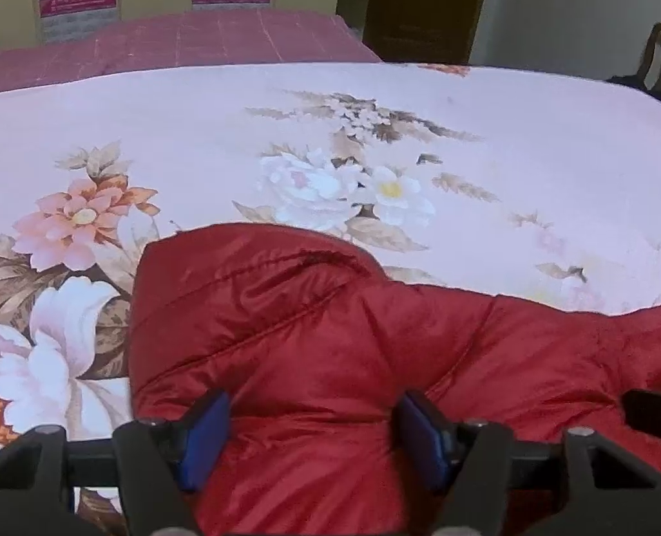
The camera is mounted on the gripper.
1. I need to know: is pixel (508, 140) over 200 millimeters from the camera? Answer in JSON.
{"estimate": true}
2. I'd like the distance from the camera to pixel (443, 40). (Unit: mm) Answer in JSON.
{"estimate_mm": 2914}
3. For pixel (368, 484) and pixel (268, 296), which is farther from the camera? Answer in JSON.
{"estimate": "pixel (268, 296)"}
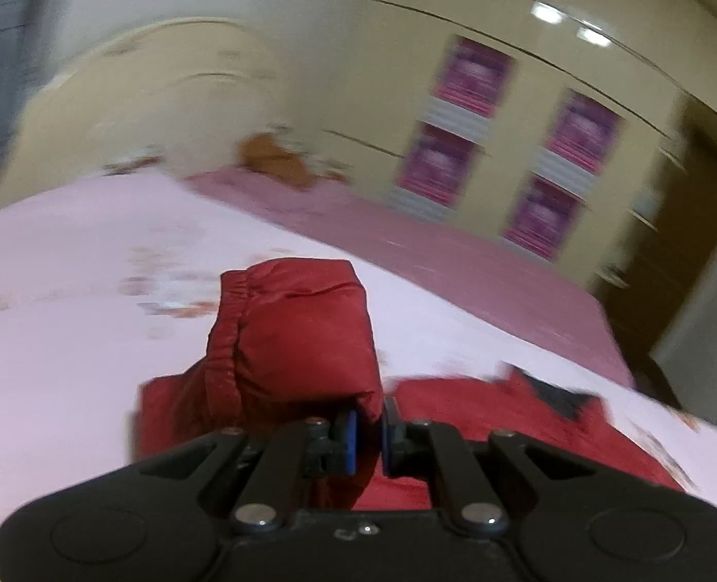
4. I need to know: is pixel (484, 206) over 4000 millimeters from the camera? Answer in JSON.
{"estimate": false}
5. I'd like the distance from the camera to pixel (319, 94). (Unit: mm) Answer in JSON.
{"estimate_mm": 1969}
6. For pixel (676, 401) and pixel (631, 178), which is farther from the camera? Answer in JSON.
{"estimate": "pixel (676, 401)"}
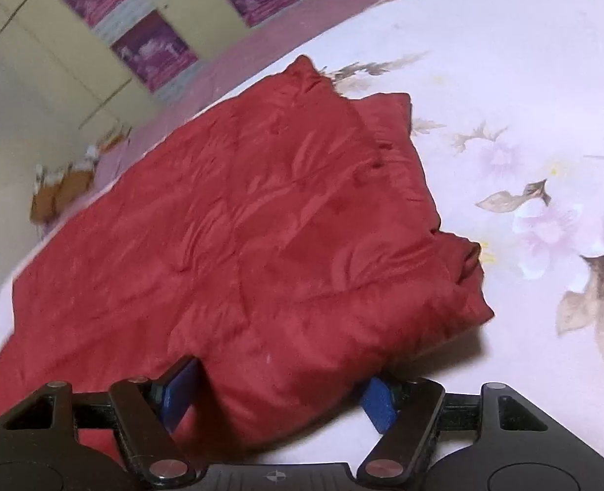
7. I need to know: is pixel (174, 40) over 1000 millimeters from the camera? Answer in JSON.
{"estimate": true}
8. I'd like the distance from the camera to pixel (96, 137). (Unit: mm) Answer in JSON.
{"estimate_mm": 2149}
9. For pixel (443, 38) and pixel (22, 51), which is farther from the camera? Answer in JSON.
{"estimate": "pixel (22, 51)"}
